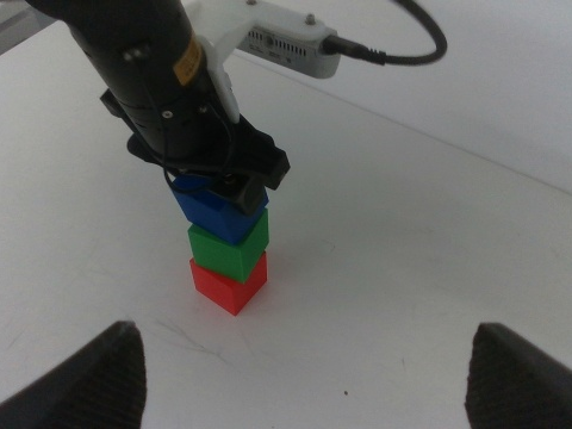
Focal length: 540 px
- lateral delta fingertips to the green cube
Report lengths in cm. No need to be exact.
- left by 5 cm
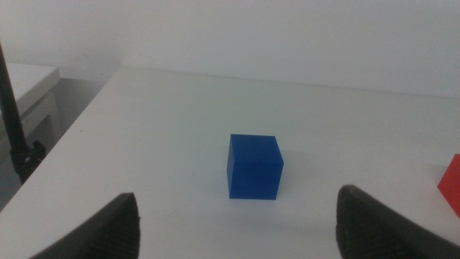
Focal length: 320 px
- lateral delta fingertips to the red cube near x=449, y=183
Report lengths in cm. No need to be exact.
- right by 24 cm
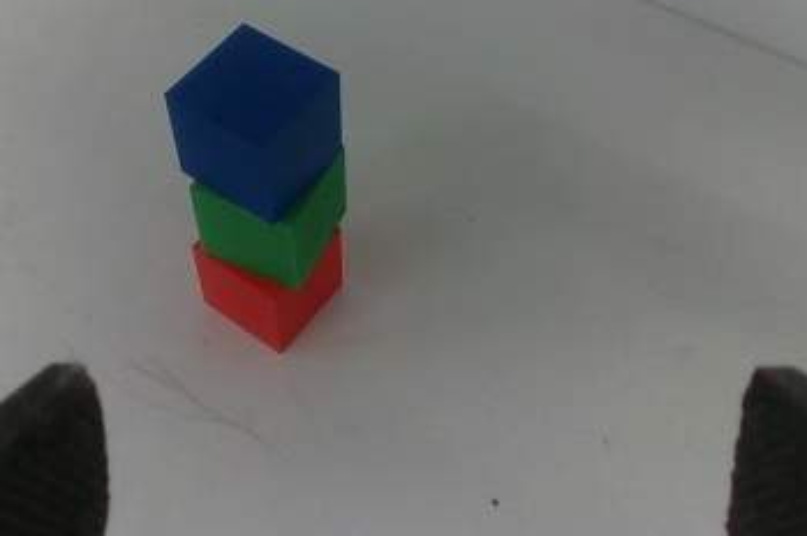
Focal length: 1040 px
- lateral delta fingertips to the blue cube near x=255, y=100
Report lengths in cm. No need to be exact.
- left by 5 cm
